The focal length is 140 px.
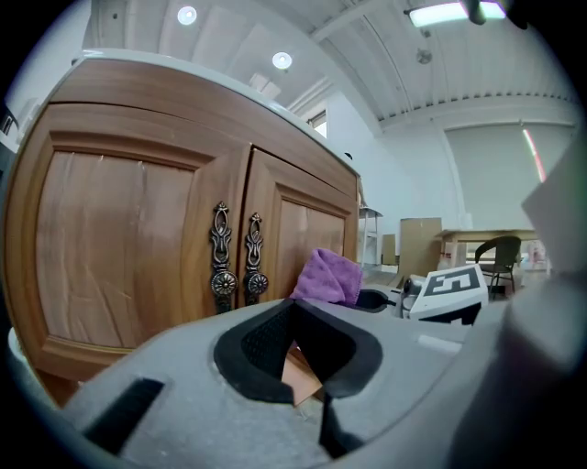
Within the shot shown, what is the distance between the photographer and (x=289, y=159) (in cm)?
18.6

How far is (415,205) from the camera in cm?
170.8

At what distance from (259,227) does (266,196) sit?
0.039m

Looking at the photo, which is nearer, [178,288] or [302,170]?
[178,288]

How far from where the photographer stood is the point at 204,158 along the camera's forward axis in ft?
0.374

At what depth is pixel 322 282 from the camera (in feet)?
0.552

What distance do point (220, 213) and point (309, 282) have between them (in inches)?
5.03

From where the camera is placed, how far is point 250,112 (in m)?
0.143

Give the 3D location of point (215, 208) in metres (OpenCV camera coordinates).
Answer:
(-0.074, -0.022, 0.120)

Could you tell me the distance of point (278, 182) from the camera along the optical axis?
0.172 meters

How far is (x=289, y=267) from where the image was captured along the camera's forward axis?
0.191 meters

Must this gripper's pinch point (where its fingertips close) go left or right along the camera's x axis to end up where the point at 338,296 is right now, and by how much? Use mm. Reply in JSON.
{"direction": "right", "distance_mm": 50}

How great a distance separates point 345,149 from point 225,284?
11.089 ft

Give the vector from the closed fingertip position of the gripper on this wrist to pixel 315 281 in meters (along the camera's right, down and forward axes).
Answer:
(0.019, 0.010, 0.057)

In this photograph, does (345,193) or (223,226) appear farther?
(345,193)

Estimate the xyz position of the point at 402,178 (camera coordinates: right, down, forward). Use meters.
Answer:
(1.782, -0.880, 1.856)

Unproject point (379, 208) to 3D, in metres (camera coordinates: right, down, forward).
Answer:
(1.460, -0.397, 2.134)

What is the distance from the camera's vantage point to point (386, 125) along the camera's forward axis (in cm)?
190.9

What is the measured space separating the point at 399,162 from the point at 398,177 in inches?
10.88

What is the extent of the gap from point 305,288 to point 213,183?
15.4 cm

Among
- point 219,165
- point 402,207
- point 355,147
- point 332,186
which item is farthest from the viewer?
point 355,147

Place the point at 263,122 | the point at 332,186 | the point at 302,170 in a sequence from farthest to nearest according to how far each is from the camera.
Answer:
the point at 332,186
the point at 302,170
the point at 263,122

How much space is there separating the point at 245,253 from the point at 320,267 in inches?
3.77

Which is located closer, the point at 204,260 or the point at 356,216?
the point at 204,260

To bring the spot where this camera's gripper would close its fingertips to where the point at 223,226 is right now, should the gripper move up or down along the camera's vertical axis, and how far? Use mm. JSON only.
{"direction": "up", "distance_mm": 58}

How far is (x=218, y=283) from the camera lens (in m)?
0.104

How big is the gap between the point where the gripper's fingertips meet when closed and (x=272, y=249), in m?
0.074
